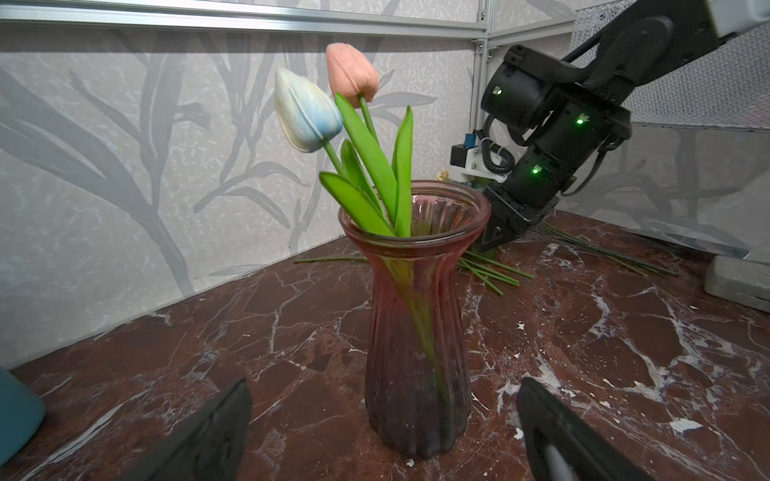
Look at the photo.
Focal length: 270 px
Who is nearer to the camera, the pink tulip at (351, 75) or the white tulip at (306, 112)?
the white tulip
How much jaw opening does the pink tulip at (351, 75) require, in centimeters? Roughly is fine. Spell it out.
four centimetres
